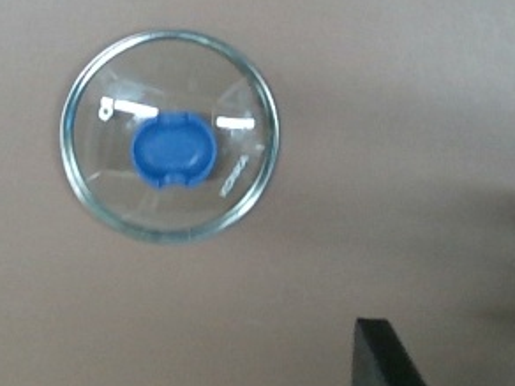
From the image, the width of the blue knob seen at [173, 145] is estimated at 6.1 cm.
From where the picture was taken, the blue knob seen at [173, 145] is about 49.4 cm away.
